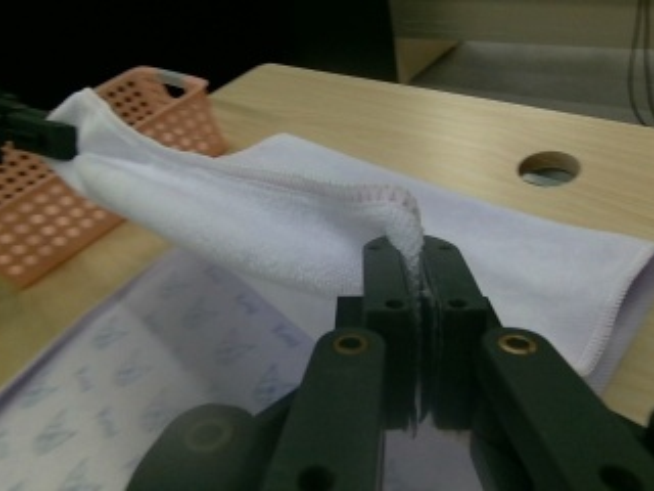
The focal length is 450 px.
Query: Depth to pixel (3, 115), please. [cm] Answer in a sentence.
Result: From the lens, pixel (3, 115) is about 31.7 cm away.
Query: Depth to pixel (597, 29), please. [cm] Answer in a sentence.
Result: From the lens, pixel (597, 29) is about 121.0 cm away.
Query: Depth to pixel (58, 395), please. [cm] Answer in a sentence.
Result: From the lens, pixel (58, 395) is about 34.9 cm away.
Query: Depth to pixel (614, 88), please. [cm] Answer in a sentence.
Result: From the lens, pixel (614, 88) is about 144.1 cm away.
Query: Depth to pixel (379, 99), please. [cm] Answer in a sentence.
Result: From the lens, pixel (379, 99) is about 53.8 cm away.
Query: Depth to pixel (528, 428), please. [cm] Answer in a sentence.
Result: From the lens, pixel (528, 428) is about 5.1 cm away.
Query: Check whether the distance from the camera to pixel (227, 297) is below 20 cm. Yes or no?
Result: no
